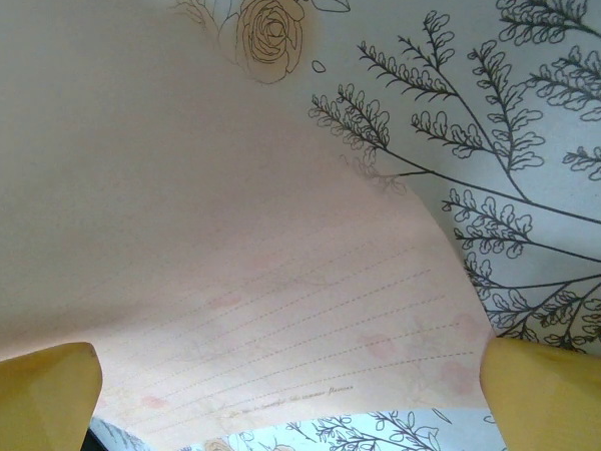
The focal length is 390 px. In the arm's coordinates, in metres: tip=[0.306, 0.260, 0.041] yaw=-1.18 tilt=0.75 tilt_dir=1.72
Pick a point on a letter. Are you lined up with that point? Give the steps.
Letter: at (296, 301)
Going straight down, the gripper lands at: (360, 310)
Error right in the image ≈ -0.023 m
Error up in the image ≈ -0.005 m (measured in the arm's xy plane; from this camera angle, the point appears above the landing spot)
Image right, in the arm's axes = (cos(yaw), sin(yaw)) = (cos(-1.18), sin(-1.18)) = (0.381, -0.925)
Image up, in the arm's axes = (-sin(yaw), cos(yaw)) = (0.925, 0.381)
Move = error right × image right + error up × image up = -0.023 × (0.381, -0.925) + (-0.005) × (0.925, 0.381) = (-0.013, 0.019) m
Goal = tip + move = (0.306, 0.260) + (-0.013, 0.019) = (0.293, 0.279) m
Distance to move = √((-0.013)² + 0.019²) = 0.023 m
Lined up (within 0.02 m)? 0.023 ≥ 0.02, so no
